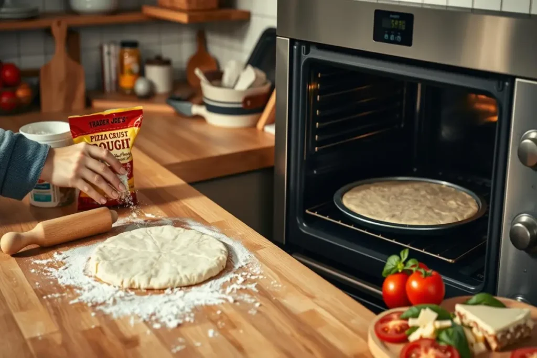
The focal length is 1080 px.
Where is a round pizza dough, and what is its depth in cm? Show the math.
Pixel: (158, 258)
Endpoints: (88, 262), (226, 254)
Size in pixels = √((226 - 88)² + (262 - 254)²) = 138 px
True size ≈ 27.8 cm
Depth = focal length × true size / size in pixels = 1080 × 27.8 / 138 = 217.6 cm
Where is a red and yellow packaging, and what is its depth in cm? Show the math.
Pixel: (113, 140)
Endpoints: (109, 110), (109, 205)
Size in pixels = 205 - 110 = 95 px
True size ≈ 21.5 cm
Depth = focal length × true size / size in pixels = 1080 × 21.5 / 95 = 244.4 cm
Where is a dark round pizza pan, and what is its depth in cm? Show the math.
Pixel: (402, 226)
Endpoints: (335, 205), (485, 212)
Size in pixels = √((485 - 335)² + (212 - 205)²) = 150 px
True size ≈ 34.3 cm
Depth = focal length × true size / size in pixels = 1080 × 34.3 / 150 = 247.0 cm
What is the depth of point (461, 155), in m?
2.730
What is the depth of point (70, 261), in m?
2.187
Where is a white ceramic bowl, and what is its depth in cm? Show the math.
Pixel: (229, 106)
Endpoints: (193, 106), (264, 106)
Size in pixels = 264 - 193 = 71 px
True size ≈ 20.6 cm
Depth = focal length × true size / size in pixels = 1080 × 20.6 / 71 = 313.4 cm
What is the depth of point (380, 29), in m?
2.364
